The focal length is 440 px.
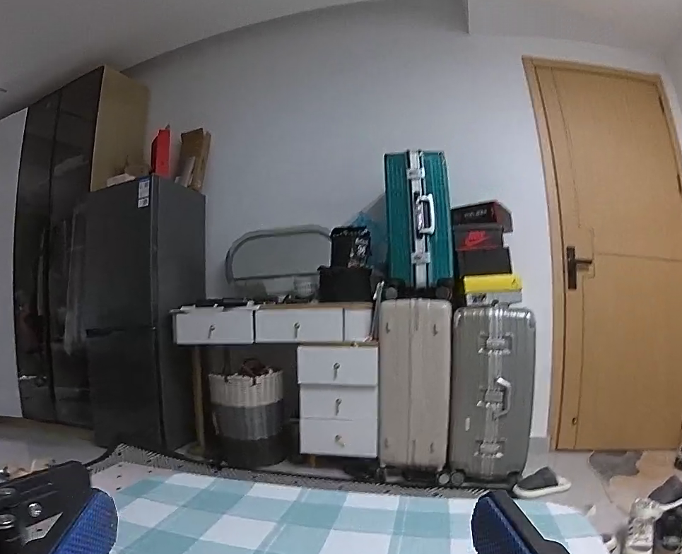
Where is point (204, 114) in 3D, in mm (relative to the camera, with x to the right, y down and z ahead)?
(-833, -1092, 2587)

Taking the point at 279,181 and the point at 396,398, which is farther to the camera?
the point at 279,181

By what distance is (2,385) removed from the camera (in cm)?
234.0

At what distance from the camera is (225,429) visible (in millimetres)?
1865

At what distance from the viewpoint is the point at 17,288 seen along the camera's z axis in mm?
2345

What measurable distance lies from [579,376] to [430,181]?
1245 millimetres

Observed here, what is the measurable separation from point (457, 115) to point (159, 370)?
206.6cm

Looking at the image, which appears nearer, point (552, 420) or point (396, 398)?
point (396, 398)

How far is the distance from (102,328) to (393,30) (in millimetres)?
2413

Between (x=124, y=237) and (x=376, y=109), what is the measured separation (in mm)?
1519

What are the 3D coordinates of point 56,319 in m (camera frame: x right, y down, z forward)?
(-1.746, 0.178, 2.268)

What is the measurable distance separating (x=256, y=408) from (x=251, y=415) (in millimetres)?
40

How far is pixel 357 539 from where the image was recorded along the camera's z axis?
1.469 feet

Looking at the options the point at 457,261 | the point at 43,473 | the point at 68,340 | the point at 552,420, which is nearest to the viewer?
the point at 43,473

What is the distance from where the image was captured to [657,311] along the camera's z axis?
1918mm

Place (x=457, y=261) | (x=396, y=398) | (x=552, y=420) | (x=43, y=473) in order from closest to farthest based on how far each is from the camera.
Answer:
(x=43, y=473)
(x=396, y=398)
(x=457, y=261)
(x=552, y=420)

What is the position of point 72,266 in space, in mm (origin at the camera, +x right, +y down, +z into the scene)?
(-1586, -136, 2258)

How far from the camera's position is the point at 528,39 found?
219.2cm

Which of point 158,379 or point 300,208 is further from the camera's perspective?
point 300,208

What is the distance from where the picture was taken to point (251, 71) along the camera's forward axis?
2.539 m

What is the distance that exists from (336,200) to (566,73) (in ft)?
5.298

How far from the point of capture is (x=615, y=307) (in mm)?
1980

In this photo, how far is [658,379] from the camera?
1.882 meters
